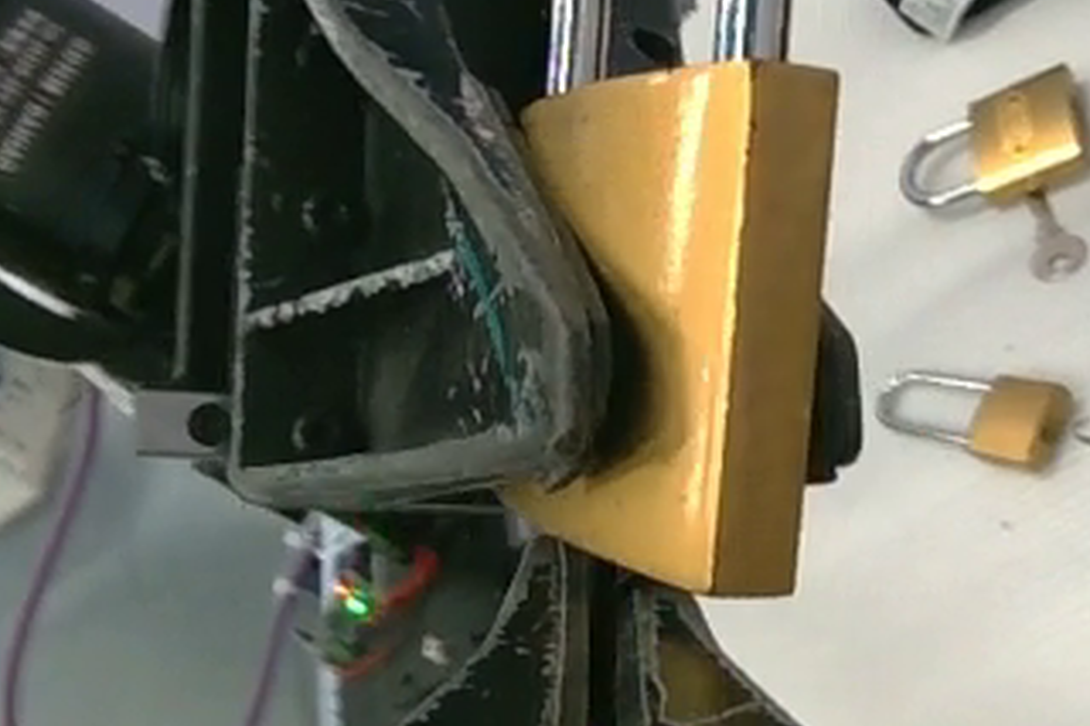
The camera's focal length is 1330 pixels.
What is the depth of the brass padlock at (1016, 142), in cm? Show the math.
Actual span ≈ 7.4 cm
Edges: (905, 191), (1080, 115)
Apparent span = √((1080 − 905)² + (191 − 115)²) = 191 px
Distance from the camera = focal length × actual span ÷ apparent span = 1330 × 7.4 ÷ 191 = 51.5 cm
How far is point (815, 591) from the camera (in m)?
0.472
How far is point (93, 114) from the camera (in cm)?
24.6
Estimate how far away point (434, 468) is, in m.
0.141
